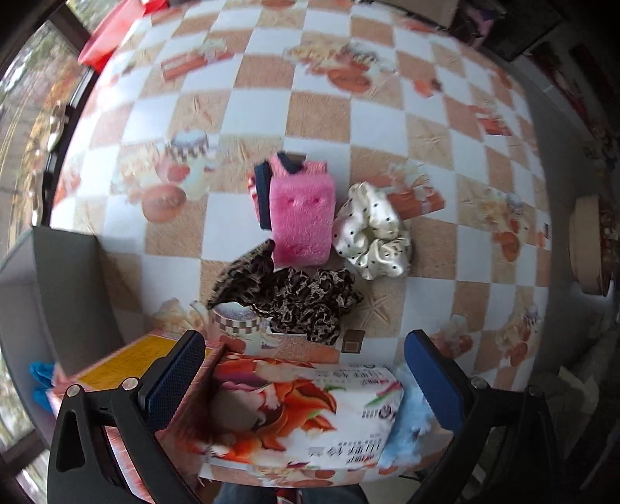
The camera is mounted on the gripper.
The cream dotted scrunchie near (371, 236) and the pink carton near (128, 365) differ in depth, and the closer of them is the pink carton.
The fluffy pink pouch near (302, 216) and the spot at pixel (162, 183) differ in depth, and the closer of them is the fluffy pink pouch near (302, 216).
The spot at pixel (252, 364) and the tissue pack near (294, 411) differ in depth, and the closer of them is the tissue pack near (294, 411).
The spot at pixel (391, 335) and the leopard-print scrunchie near (298, 302) differ in depth, and the closer of them is the leopard-print scrunchie near (298, 302).
The spot at pixel (269, 460) and the spot at pixel (484, 315) differ in depth, and the closer of them is the spot at pixel (269, 460).
